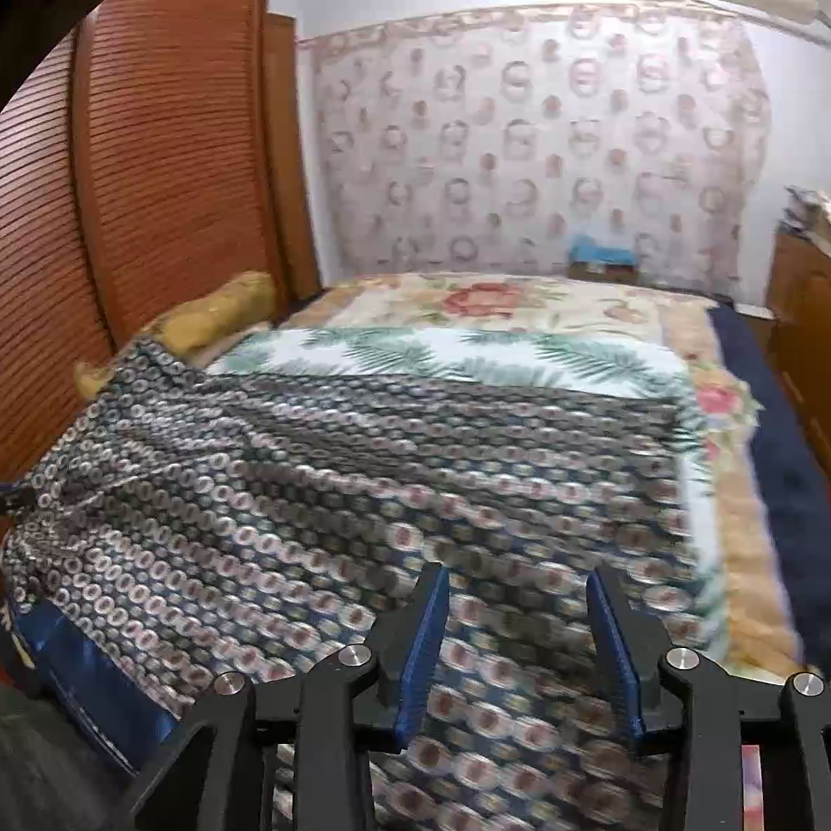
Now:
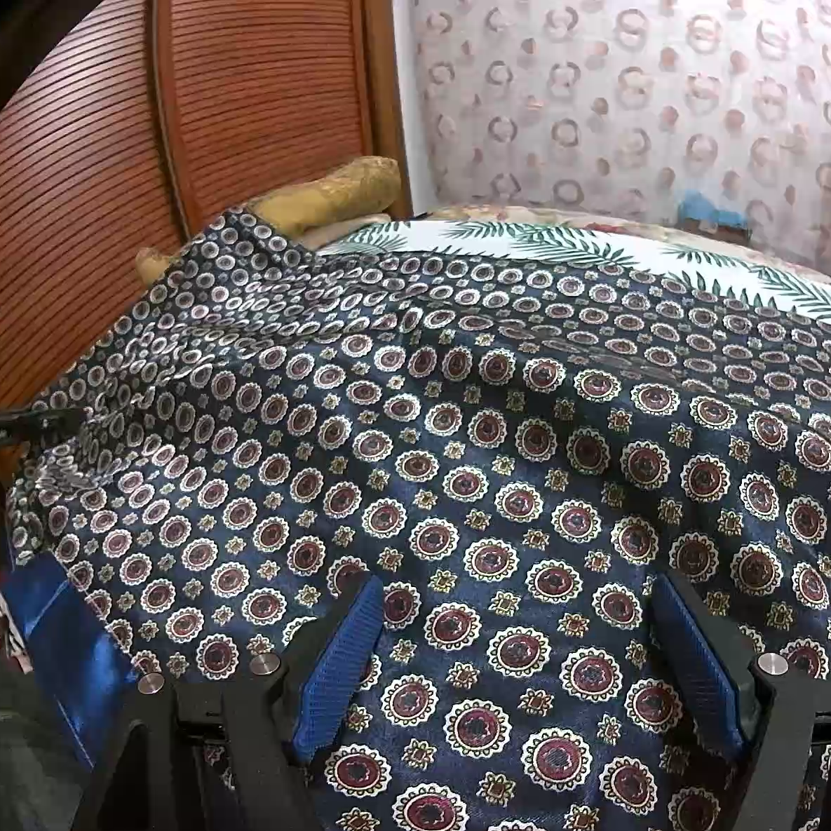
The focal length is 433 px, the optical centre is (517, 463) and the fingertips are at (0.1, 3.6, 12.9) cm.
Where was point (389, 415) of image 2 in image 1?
[234, 507]
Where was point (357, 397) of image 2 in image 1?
[219, 497]
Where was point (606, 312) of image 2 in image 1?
[378, 415]
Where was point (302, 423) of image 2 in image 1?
[191, 515]
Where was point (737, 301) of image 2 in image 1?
[484, 384]
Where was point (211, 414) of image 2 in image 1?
[140, 510]
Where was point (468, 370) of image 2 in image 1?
[271, 475]
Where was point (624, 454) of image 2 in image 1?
[353, 522]
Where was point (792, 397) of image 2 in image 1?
[483, 467]
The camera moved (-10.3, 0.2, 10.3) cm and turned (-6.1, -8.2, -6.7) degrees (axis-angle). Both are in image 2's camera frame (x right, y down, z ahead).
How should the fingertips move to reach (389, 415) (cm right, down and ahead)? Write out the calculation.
Match in image 1: (234, 507)
Lens distortion: too large to triangulate
Estimated depth: about 16.1 cm
Right of the camera = (x - centre x) * depth / focal length = (389 - 517) * 16.1 / 433 = -4.8 cm
Down from the camera = (y - centre y) * depth / focal length = (415 - 463) * 16.1 / 433 = -1.8 cm
From the fingertips = (right, down, depth) - fingertips = (-4.8, -1.8, 16.1) - (0.1, 3.6, 12.9) = (-4.9, -5.4, 3.2) cm
Is that point where the fingertips would close? no
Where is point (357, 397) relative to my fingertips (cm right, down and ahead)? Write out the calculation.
Match in image 1: (219, 497)
Lens distortion: too large to triangulate
Estimated depth: about 16.5 cm
Right of the camera: about -6.5 cm
Down from the camera: about -2.6 cm
From the fingertips = (right, down, depth) - fingertips = (-6.5, -2.6, 16.5) - (0.1, 3.6, 12.9) = (-6.6, -6.2, 3.6) cm
Is that point where the fingertips would close? no
